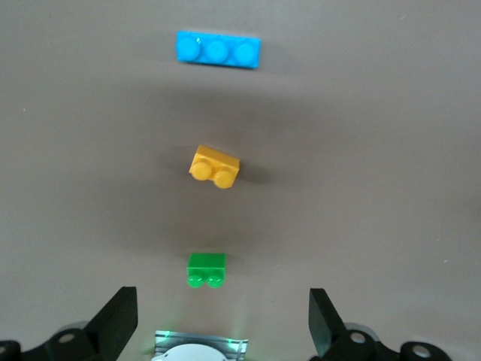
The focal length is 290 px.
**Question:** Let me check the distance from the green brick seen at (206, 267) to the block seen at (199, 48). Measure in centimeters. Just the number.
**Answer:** 33.1

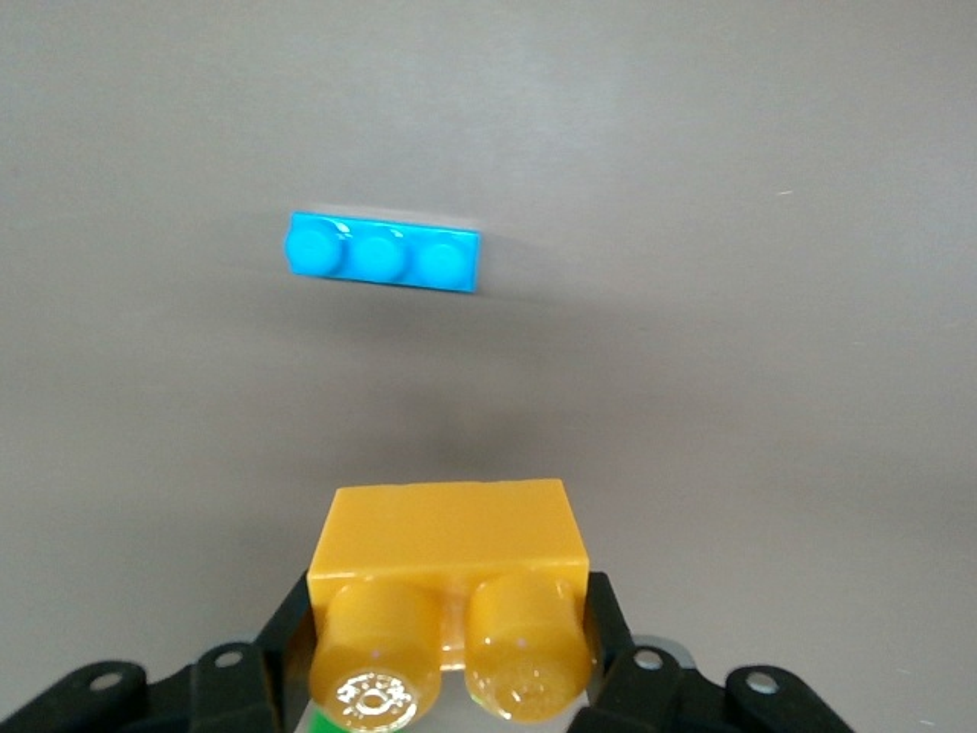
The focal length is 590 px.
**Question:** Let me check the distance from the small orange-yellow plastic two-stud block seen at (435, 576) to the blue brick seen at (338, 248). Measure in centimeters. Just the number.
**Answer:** 20.0

